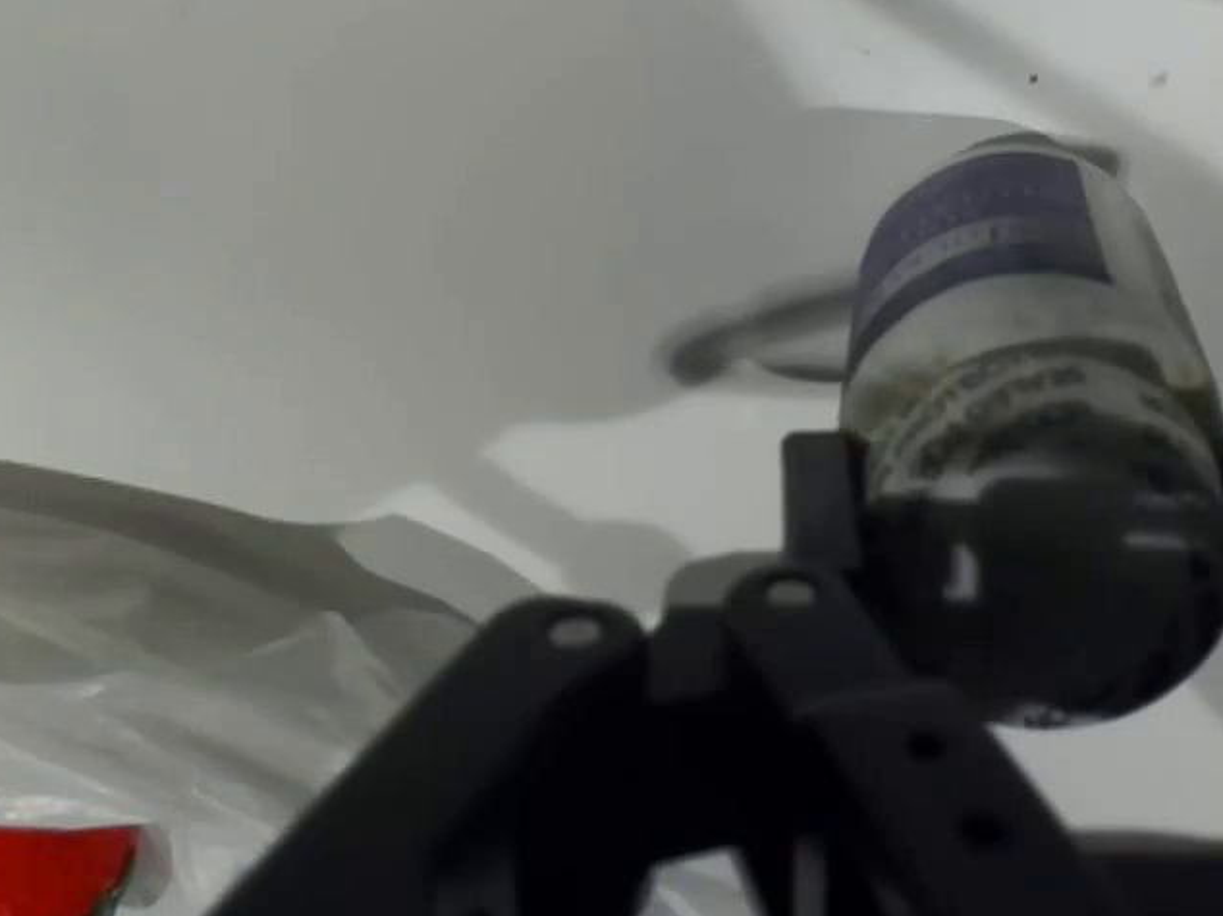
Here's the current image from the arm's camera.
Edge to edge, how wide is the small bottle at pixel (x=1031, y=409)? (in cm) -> 3.9
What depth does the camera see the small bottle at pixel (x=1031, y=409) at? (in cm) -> 14.3
